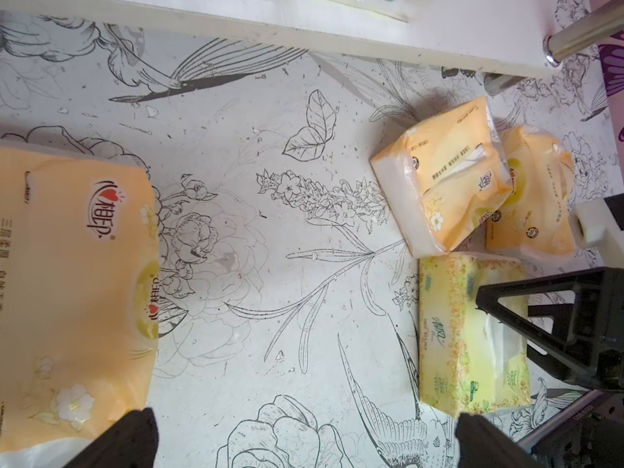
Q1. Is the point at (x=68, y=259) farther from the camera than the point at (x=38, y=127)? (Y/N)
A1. N.

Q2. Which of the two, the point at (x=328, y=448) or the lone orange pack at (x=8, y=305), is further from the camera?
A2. The point at (x=328, y=448).

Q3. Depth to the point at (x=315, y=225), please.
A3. Approx. 25.8 cm.

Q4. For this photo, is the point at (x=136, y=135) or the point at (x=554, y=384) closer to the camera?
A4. The point at (x=136, y=135).

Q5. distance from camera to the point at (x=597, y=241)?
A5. Approx. 25.9 cm.

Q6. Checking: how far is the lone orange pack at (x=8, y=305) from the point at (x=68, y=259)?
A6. Approx. 2.7 cm.

